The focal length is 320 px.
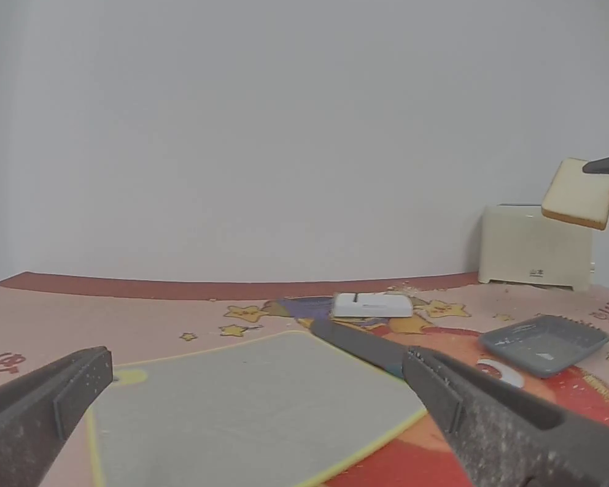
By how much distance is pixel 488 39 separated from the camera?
672 mm

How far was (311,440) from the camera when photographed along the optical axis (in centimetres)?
21.8

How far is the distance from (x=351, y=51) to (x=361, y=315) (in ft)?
1.742

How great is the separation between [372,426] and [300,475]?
0.241ft

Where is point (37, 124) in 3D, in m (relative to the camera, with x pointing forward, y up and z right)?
(0.506, 0.244, -0.570)

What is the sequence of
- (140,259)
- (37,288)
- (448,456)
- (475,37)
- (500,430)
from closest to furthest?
(500,430), (448,456), (37,288), (140,259), (475,37)

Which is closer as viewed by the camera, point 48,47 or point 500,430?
point 500,430

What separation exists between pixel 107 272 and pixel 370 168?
0.589 m

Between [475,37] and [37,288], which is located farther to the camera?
[475,37]

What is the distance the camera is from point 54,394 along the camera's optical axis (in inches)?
2.52

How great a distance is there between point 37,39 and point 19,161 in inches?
11.52

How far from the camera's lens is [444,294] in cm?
57.9

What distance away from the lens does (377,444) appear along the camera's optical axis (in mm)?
215

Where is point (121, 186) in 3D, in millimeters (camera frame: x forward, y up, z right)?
(565, 109, -363)

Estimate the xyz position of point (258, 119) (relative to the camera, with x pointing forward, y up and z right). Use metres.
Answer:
(0.599, 0.246, -0.087)

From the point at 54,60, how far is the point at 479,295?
0.990 m

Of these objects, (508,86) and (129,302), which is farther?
(508,86)

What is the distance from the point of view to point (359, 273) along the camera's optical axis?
2.236ft

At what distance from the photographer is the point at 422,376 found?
0.099 metres

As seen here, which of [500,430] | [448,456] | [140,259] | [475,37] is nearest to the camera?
[500,430]

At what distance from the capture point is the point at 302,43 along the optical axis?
593 millimetres

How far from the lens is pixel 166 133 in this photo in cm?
56.7

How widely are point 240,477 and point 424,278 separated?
1.955 feet
